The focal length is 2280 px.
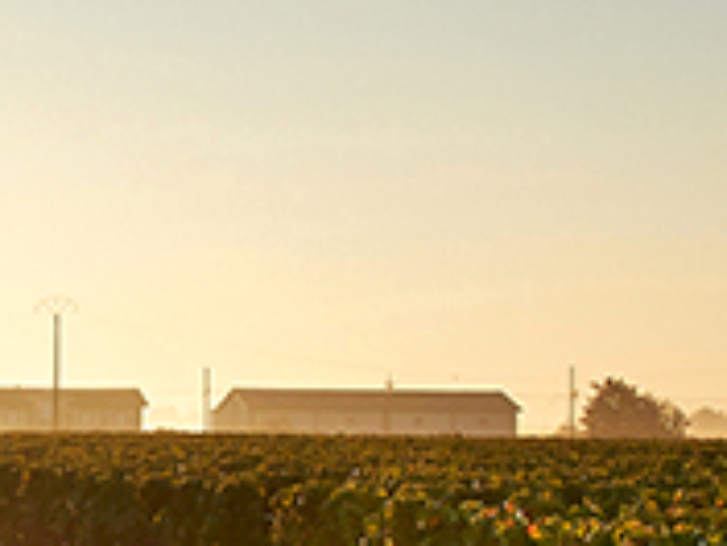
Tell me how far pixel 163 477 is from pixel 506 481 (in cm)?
455

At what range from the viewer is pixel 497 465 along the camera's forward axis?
33191 mm

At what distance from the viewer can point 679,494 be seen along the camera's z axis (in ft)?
72.7

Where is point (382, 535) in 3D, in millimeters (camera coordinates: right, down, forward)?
(140, 2332, 20325)

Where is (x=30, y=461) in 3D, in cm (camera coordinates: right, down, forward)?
(-517, 291, 3503)

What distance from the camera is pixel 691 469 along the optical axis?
2979 centimetres

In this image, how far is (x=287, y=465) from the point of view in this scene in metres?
30.0

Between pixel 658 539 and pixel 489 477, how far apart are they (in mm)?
9429

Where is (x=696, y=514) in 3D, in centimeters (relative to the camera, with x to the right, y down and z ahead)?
(261, 192, 1833)

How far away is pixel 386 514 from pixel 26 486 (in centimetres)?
1366

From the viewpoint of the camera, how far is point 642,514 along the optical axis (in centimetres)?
1850

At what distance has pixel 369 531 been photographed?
67.4 ft

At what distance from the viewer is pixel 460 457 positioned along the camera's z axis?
123ft

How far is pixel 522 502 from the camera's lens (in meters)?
20.1

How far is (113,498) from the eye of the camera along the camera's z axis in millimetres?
28538
